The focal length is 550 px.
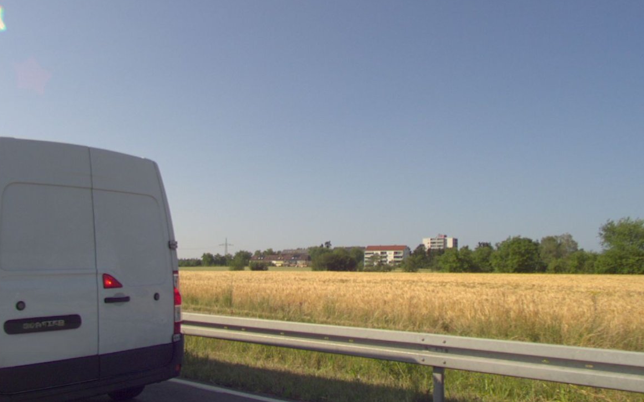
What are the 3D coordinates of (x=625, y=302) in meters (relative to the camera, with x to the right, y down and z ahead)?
(8.22, 2.72, 15.83)

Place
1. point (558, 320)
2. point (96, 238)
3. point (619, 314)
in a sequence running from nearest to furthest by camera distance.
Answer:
point (96, 238)
point (558, 320)
point (619, 314)

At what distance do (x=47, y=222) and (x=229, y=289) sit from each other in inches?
52.3

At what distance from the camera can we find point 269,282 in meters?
4.32

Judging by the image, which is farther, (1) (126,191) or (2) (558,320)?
(2) (558,320)

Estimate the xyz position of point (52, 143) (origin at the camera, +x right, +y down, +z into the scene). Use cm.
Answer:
(-168, -35, 334)

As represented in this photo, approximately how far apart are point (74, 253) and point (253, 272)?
1435 mm

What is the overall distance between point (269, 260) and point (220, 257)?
595mm

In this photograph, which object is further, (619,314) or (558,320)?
(619,314)

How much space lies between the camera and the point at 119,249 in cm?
324

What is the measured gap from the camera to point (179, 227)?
3.57 m

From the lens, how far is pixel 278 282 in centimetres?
435

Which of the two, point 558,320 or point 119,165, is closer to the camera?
point 119,165

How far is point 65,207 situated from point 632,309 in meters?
14.8

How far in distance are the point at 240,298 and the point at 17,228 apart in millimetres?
1578

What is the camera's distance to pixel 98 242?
10.3 ft

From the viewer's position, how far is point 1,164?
12.3ft

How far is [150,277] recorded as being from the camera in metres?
3.35

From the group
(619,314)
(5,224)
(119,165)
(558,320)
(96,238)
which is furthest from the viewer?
(619,314)

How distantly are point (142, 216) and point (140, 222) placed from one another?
4 centimetres

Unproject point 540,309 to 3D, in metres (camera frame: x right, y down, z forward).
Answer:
(5.25, 2.59, 13.86)

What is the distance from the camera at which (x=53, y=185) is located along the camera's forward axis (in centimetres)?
328

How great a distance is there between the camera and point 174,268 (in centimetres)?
349
